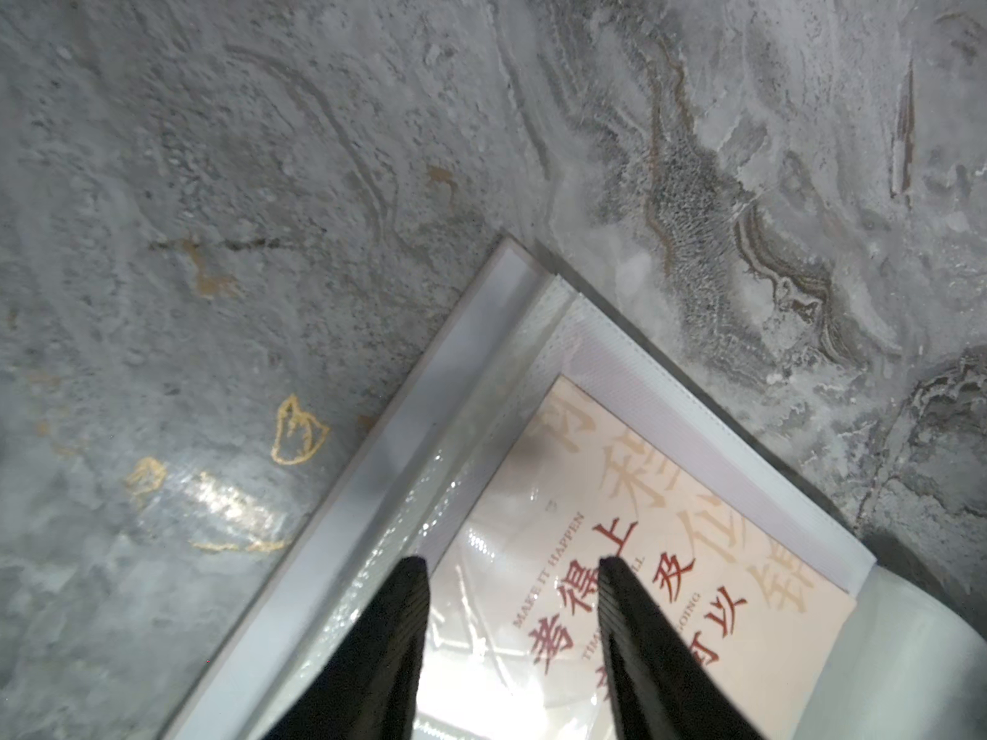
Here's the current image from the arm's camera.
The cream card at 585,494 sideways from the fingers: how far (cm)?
2.0 cm to the right

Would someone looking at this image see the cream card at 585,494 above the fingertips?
yes

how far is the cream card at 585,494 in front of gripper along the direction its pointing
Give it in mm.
30 mm

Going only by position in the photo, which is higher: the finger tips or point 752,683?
the finger tips

